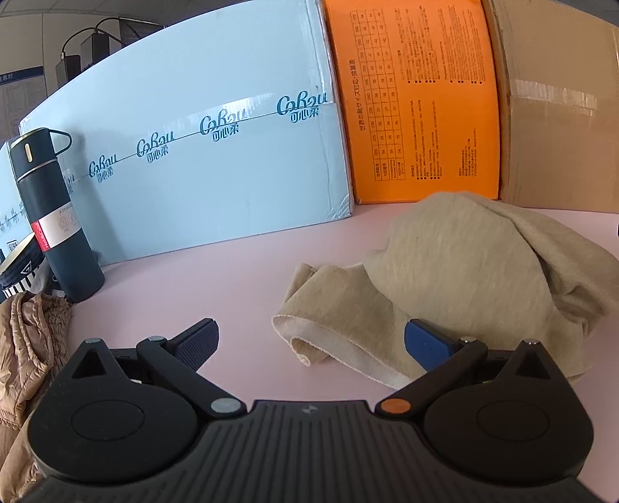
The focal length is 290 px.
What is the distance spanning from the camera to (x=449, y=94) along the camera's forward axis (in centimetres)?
28.0

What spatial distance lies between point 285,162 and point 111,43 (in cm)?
44.5

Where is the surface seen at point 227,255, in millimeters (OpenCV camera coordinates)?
(-95, 4, 319)

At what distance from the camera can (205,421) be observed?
0.054 meters

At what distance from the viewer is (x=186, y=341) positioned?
4.07 inches

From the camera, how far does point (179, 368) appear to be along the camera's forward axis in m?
0.072

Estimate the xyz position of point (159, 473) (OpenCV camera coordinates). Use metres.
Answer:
(-0.027, 0.039, 0.034)

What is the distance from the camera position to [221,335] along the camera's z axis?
0.207 meters

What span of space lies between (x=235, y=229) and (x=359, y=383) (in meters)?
0.253

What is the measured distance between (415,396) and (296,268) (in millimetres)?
197

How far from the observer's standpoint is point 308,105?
0.928 ft

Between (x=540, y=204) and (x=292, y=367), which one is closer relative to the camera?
(x=292, y=367)

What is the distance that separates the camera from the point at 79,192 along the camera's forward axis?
0.993ft

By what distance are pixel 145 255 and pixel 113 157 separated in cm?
14.4

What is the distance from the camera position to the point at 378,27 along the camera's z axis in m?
0.264

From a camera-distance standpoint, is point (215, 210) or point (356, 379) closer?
point (356, 379)

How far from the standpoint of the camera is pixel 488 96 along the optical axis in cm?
26.2

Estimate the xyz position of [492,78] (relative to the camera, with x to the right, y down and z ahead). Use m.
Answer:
(0.218, -0.208, 0.248)

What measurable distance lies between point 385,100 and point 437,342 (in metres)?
0.310

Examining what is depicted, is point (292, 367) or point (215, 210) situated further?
point (215, 210)

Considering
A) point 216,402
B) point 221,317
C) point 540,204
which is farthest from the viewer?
point 540,204

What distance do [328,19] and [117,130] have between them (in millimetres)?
296

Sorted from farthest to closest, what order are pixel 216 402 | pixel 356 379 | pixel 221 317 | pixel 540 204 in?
pixel 540 204, pixel 221 317, pixel 356 379, pixel 216 402
